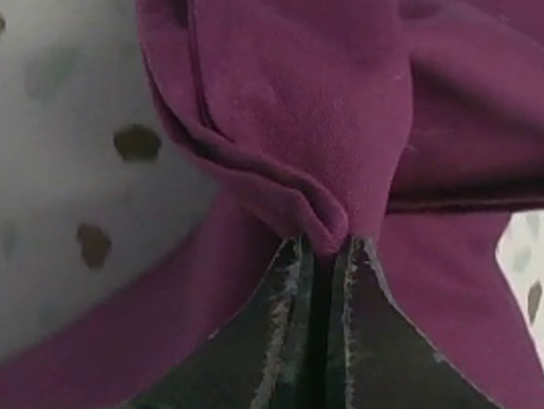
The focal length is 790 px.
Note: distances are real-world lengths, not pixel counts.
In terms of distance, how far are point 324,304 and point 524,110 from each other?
0.450ft

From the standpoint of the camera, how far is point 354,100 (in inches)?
6.93

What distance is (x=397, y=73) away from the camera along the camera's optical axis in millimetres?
185

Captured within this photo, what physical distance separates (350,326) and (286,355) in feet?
0.036

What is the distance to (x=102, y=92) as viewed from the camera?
0.282 metres

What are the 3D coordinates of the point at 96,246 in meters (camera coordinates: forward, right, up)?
(0.284, -0.059, -0.013)

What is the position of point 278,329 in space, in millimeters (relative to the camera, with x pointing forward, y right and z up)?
(100, 1, -15)

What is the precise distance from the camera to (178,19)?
200mm

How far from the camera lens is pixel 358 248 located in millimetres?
134

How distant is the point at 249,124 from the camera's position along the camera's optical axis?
0.559 feet

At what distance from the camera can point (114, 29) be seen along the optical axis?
28.4 centimetres

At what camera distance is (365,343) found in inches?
3.69

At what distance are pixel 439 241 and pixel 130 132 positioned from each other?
16.7 cm

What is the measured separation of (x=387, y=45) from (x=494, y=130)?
66 mm

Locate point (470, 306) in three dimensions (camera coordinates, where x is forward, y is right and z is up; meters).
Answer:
(0.393, 0.099, -0.051)

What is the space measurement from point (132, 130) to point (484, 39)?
13.4cm

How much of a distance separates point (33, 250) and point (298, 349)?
0.635ft

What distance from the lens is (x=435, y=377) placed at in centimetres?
8.3
